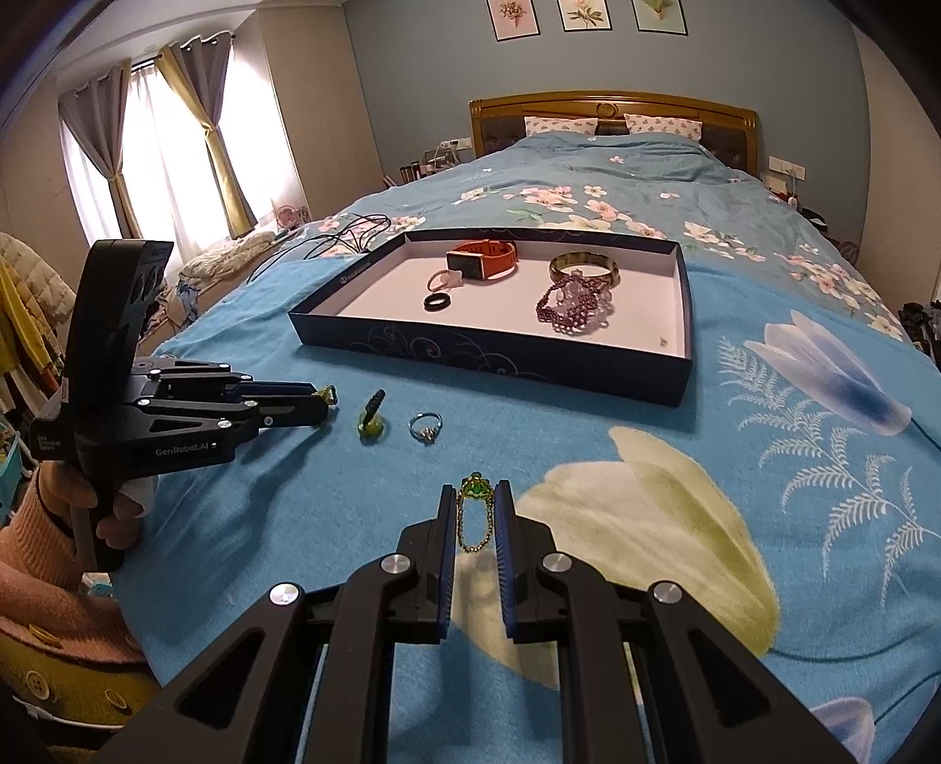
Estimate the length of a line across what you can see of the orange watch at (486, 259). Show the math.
True span ~ 6.5 cm
Edge pixels: (447, 265), (517, 255)
Span in pixels = sqrt((517 - 447)**2 + (265 - 255)**2) = 71 px
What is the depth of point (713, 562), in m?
0.112
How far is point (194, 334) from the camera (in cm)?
38.5
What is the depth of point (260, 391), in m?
0.194
